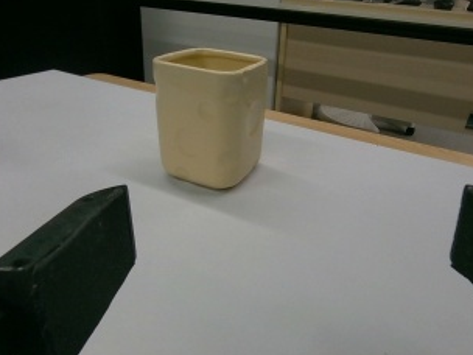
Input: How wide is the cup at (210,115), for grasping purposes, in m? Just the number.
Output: 0.095
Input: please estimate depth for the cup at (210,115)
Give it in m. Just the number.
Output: 0.269
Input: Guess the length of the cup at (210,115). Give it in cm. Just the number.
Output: 13.5
